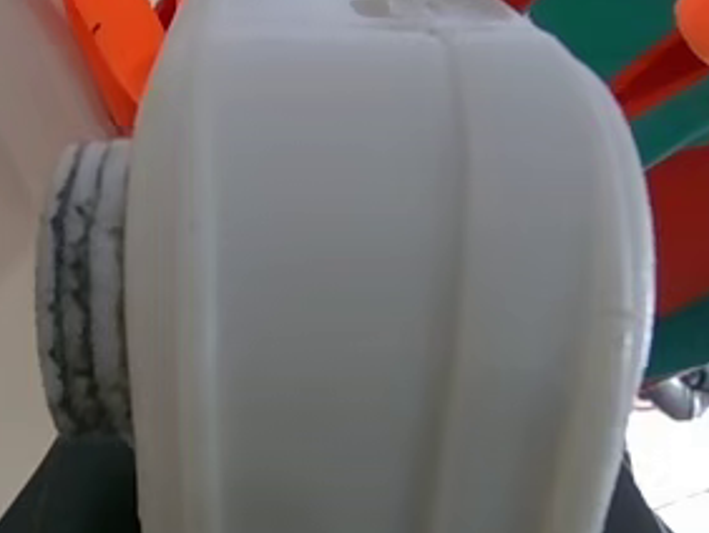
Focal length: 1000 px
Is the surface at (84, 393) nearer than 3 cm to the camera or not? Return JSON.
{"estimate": false}
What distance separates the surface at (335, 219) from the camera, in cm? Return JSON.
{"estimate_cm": 5.7}
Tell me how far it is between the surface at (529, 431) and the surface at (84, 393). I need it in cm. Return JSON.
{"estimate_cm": 3.0}
